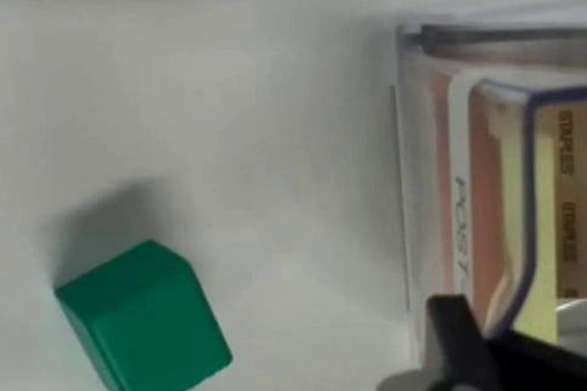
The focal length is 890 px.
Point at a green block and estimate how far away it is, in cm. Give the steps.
Location: (135, 306)
Endpoints: (89, 358), (204, 297)
Size in the image = √((204 − 89)² + (358 − 297)²) = 130 px
Actual size ≈ 3.1 cm
Distance = focal length × actual size / size in the image = 890 × 3.1 / 130 = 21.2 cm
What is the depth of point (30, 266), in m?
0.228
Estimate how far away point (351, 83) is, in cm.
26.4
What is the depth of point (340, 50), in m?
0.260
